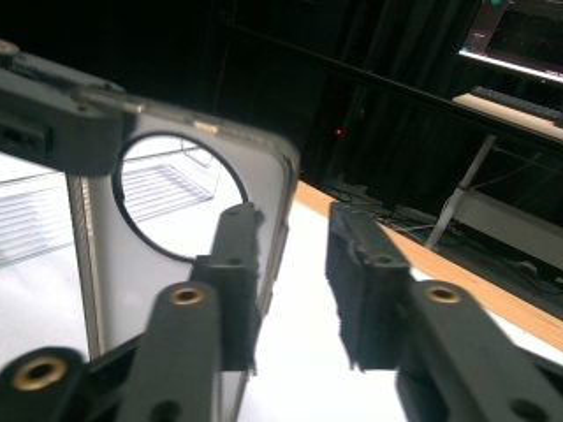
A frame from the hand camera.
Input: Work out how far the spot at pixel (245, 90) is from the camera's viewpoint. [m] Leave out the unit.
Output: 1.560
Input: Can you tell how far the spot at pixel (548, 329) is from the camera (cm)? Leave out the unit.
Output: 43.2
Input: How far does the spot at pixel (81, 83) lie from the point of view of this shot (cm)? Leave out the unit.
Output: 12.2
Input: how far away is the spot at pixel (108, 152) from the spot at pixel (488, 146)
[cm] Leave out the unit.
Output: 159.6
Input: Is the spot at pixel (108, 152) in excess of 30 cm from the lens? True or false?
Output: false
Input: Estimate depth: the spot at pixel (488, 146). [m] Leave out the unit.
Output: 1.467
